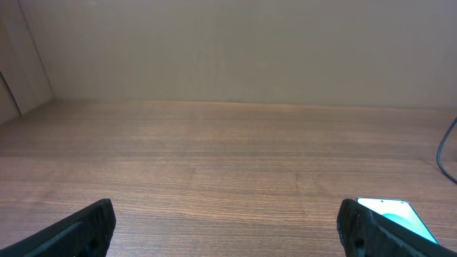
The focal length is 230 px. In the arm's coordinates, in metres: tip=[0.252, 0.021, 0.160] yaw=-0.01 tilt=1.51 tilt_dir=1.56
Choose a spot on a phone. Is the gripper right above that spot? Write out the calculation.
Phone: pixel (395, 209)
Where the gripper would land: below the image
Gap right in the image ≈ 0.226 m
Gap up in the image ≈ 0.147 m
Image right, in the arm's axes = (cos(yaw), sin(yaw)) = (cos(-0.01), sin(-0.01)) = (1.000, -0.010)
Image up, in the arm's axes = (-sin(yaw), cos(yaw)) = (0.010, 1.000)
Move = gap right × image right + gap up × image up = 0.226 × (1.000, -0.010) + 0.147 × (0.010, 1.000) = (0.227, 0.145) m
Goal = tip + move = (0.252, 0.021) + (0.227, 0.145) = (0.479, 0.166) m
Length of the move = √(0.227² + 0.145²) = 0.269 m
Lined up (within 0.02 m)? 0.269 ≥ 0.02, so no
